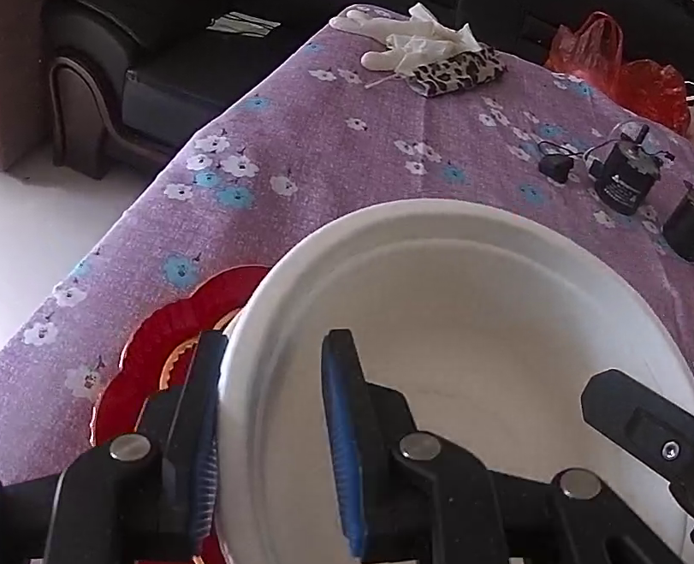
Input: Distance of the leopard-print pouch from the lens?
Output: Around 56.3 cm.
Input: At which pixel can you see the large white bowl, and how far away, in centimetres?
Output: (x=460, y=368), 16.9 cm
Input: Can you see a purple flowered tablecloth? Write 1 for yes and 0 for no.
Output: 1
